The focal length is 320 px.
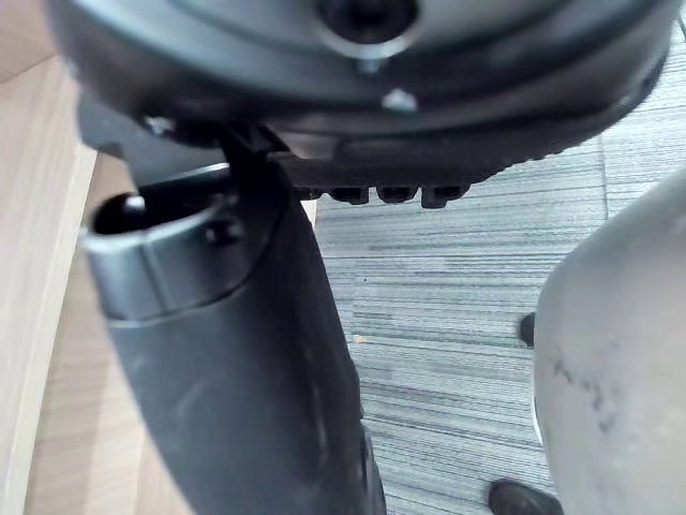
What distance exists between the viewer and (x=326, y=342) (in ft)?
0.23

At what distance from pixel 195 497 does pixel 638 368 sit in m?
0.11

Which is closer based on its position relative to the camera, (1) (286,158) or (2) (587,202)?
(1) (286,158)

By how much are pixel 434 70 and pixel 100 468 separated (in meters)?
0.88

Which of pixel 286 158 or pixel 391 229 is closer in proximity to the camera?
pixel 286 158

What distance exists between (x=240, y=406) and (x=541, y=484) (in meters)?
0.61

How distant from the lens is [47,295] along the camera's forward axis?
11.49 inches

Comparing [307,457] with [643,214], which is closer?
[307,457]

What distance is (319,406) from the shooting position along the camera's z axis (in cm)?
6.5

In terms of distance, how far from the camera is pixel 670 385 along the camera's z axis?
8.0cm

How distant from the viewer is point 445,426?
549mm

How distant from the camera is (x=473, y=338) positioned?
560 millimetres

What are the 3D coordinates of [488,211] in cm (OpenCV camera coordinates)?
(24.9, -9.0, 58.4)

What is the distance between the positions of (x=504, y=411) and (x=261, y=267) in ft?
1.93

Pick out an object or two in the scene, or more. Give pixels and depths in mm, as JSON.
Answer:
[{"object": "carpet floor", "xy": [461, 279], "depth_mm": 585}]

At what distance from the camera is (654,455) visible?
3.25 inches

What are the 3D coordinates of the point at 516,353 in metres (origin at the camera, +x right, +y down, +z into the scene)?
(0.272, 0.150, 0.530)

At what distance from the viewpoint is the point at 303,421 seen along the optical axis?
0.199 feet
